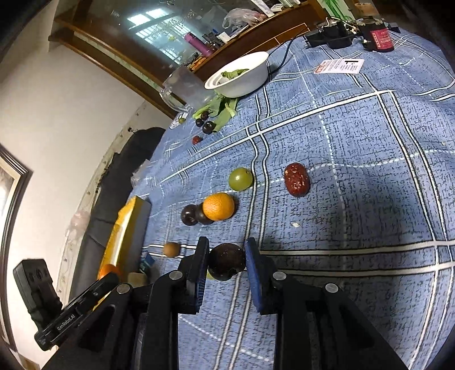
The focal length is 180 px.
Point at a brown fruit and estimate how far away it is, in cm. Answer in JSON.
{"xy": [296, 175], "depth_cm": 13.2}
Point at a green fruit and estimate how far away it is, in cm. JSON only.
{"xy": [241, 178], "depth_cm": 18.1}
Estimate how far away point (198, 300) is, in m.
0.071
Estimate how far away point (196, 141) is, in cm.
34.7
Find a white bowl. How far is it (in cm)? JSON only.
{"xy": [250, 80], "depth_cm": 26.7}
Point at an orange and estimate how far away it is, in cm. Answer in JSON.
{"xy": [218, 207], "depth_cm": 17.2}
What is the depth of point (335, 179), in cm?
11.5
